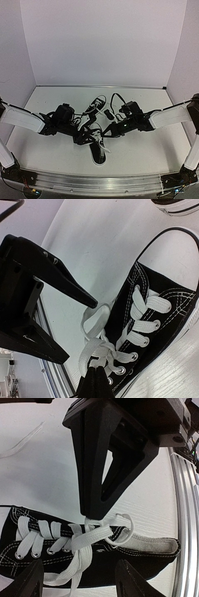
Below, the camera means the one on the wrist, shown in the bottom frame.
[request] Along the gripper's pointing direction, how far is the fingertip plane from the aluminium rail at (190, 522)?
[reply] 11.2 cm
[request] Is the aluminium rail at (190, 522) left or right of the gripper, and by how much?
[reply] right by 21.6 cm
